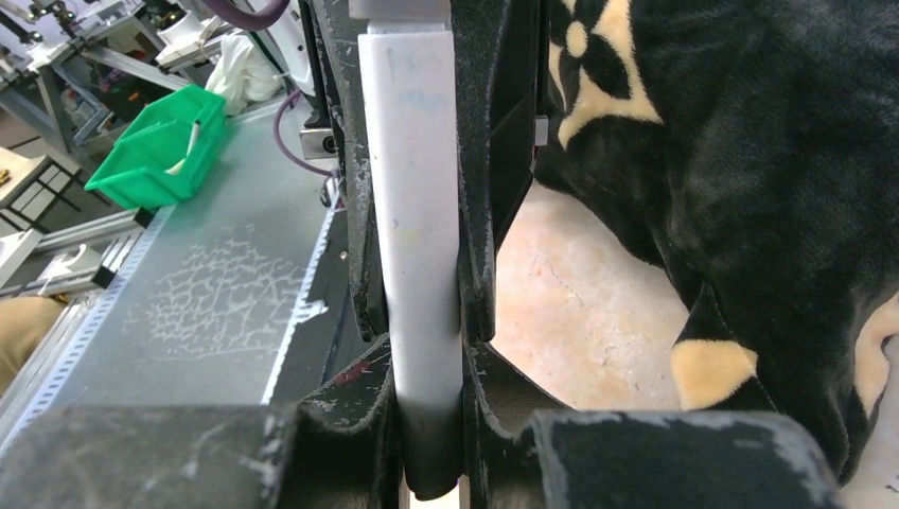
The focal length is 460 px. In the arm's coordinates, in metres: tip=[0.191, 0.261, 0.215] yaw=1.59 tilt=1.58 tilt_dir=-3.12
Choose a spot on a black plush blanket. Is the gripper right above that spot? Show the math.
Black plush blanket: at (722, 148)
Spot straight below the gripper: (555, 483)
Offset right in the image ≈ 0.128 m
Offset up in the image ≈ 0.110 m
Image right, in the arm's axes = (cos(yaw), sin(yaw)) = (cos(1.59), sin(1.59)) = (-0.019, 1.000)
Image up, in the arm's axes = (-sin(yaw), cos(yaw)) = (-1.000, -0.019)
Move = offset right × image right + offset up × image up = 0.128 × (-0.019, 1.000) + 0.110 × (-1.000, -0.019) = (-0.112, 0.126) m
New position = tip + move = (0.191, 0.261) + (-0.112, 0.126) = (0.079, 0.387) m
Length of the move = √((-0.112)² + 0.126²) = 0.169 m
Lined up (within 0.02 m)? 0.169 ≥ 0.02, so no
